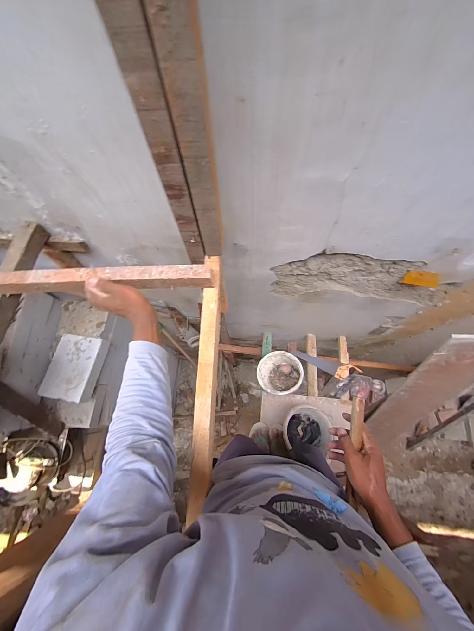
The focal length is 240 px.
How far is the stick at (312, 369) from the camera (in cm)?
147.4
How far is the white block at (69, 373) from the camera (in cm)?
111.2
